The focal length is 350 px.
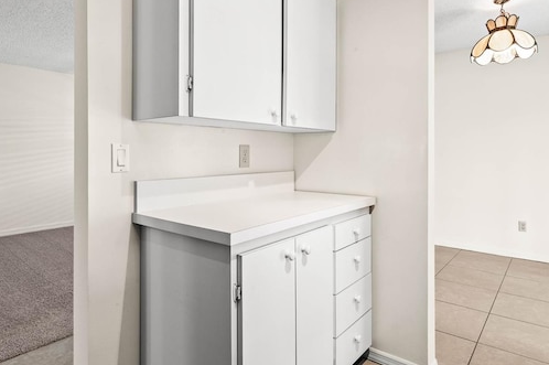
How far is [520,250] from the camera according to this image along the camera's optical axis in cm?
387

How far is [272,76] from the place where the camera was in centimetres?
159

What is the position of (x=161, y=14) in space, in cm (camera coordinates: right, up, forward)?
(-42, 62, 130)

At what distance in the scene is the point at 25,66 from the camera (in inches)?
195

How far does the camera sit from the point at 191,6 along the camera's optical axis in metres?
1.24

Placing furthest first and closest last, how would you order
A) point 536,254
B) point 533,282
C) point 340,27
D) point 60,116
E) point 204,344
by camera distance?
point 60,116 > point 536,254 > point 533,282 > point 340,27 > point 204,344

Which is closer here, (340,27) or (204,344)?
(204,344)

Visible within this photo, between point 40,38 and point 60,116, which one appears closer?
point 40,38

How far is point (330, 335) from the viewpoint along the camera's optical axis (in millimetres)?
1583

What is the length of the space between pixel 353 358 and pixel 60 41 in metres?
4.44

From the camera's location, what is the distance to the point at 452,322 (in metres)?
2.40

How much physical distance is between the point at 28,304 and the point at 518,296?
3.82m

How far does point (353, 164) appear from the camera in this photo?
2026 mm

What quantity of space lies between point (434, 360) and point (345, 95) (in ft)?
4.96

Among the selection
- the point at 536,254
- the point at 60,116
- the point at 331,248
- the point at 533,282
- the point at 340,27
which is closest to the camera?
the point at 331,248

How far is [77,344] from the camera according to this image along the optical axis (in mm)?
1376

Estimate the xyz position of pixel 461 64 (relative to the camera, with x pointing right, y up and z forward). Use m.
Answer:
(2.23, 1.41, 4.16)

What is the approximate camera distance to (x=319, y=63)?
1893 mm

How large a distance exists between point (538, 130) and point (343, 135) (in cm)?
292

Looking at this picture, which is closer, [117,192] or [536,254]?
[117,192]

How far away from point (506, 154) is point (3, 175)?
6.38m

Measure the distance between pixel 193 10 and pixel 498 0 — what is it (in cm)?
282

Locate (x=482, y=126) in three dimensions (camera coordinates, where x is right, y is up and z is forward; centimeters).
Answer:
(241, 66, 406)
